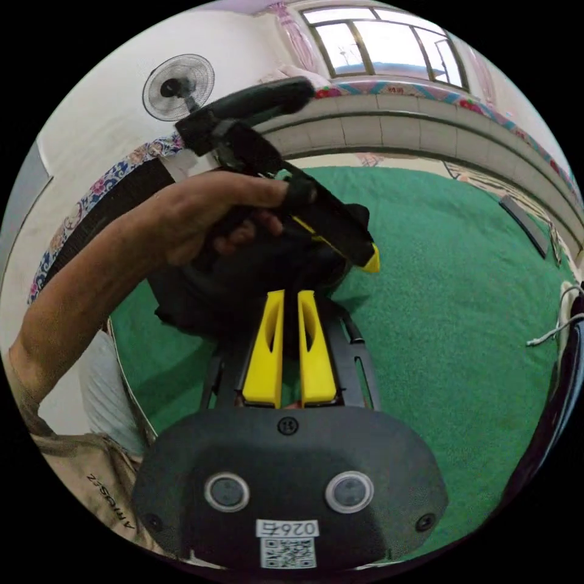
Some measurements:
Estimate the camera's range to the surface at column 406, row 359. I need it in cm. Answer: 18.2
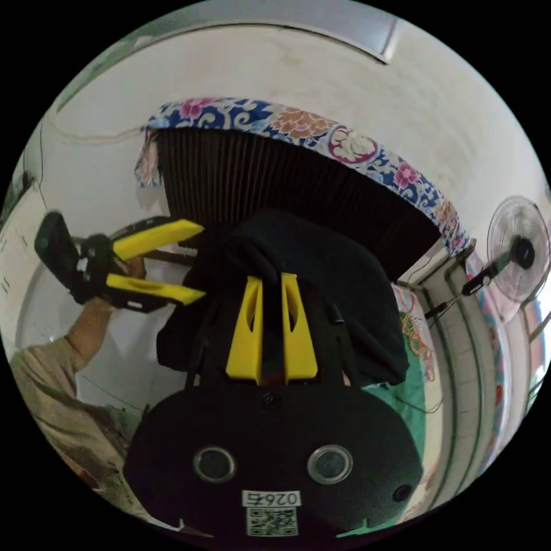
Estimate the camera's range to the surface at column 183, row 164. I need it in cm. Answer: 56.9
